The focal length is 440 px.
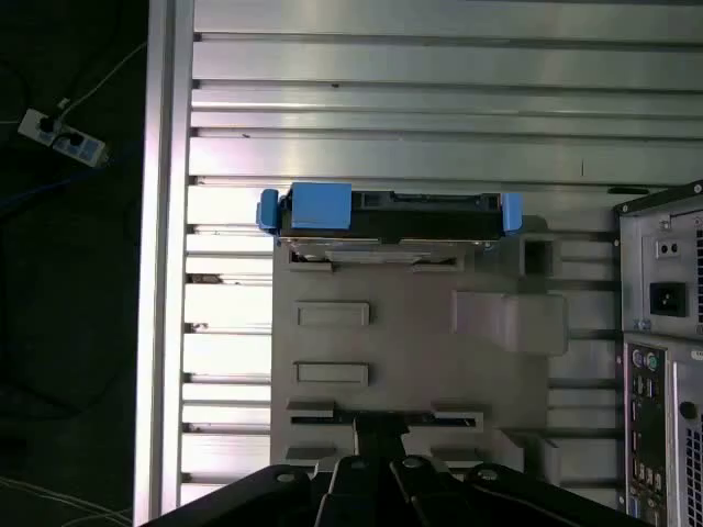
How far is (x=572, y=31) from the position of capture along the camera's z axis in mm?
357

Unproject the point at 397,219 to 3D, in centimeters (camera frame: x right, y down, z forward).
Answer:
(2.2, -2.2, 19.7)

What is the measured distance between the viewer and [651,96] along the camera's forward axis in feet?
1.17

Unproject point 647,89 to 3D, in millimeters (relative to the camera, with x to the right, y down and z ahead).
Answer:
(248, -148, 358)

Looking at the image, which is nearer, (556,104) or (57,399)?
(556,104)

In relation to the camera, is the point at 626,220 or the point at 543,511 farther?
the point at 626,220

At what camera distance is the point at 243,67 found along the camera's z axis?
358mm

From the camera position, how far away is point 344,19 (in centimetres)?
35.9

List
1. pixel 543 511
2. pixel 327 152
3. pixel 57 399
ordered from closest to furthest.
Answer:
1. pixel 543 511
2. pixel 327 152
3. pixel 57 399

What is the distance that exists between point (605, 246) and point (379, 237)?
250mm

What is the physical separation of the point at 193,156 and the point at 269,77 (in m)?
0.09

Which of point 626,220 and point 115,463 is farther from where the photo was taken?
point 115,463

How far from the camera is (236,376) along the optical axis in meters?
0.35

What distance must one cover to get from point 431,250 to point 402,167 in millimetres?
139

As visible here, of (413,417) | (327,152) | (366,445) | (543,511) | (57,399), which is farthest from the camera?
(57,399)

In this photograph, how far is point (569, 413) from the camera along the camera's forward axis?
1.143ft

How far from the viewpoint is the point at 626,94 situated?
14.04 inches

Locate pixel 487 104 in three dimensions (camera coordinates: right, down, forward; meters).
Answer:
(0.114, -0.134, 0.357)

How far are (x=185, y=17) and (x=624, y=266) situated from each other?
0.41 meters

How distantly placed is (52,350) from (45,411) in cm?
16.3

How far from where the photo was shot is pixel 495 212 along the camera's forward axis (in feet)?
0.65

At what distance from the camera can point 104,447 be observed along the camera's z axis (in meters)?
1.17

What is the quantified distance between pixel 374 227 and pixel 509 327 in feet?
0.27
